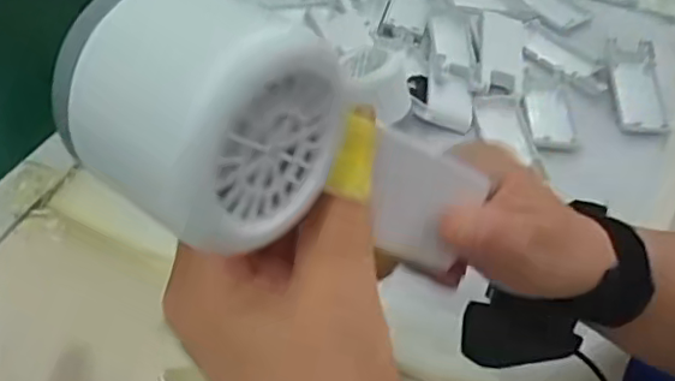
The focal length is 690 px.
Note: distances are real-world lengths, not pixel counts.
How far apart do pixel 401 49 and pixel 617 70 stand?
18.0 cm

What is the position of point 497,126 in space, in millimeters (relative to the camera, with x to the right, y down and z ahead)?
(126, -50, 566)

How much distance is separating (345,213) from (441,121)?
37.4 cm

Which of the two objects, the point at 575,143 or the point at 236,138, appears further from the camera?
the point at 575,143

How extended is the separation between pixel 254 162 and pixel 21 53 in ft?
3.304

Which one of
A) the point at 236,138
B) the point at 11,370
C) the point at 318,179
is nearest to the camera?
the point at 236,138

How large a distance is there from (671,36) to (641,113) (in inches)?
5.90

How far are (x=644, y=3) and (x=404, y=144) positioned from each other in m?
0.562

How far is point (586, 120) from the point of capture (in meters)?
0.572

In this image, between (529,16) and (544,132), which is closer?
(544,132)

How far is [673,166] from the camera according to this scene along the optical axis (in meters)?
0.545

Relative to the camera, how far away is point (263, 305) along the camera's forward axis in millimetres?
195

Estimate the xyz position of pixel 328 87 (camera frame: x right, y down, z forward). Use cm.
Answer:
(-0.3, -2.5, 16.8)

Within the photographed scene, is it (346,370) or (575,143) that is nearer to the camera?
(346,370)

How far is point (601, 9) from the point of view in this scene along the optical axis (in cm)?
67.9

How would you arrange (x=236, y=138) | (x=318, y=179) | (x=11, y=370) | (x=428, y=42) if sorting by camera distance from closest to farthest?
(x=236, y=138) < (x=318, y=179) < (x=11, y=370) < (x=428, y=42)

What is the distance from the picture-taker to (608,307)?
33.2 centimetres

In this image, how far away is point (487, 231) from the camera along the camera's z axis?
0.268 meters

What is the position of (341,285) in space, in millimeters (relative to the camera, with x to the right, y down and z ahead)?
(1, 28, 201)

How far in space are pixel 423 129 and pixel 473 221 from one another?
307 millimetres

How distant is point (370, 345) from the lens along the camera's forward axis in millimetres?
200

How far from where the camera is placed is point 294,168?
0.175m

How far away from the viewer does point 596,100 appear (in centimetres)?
58.9
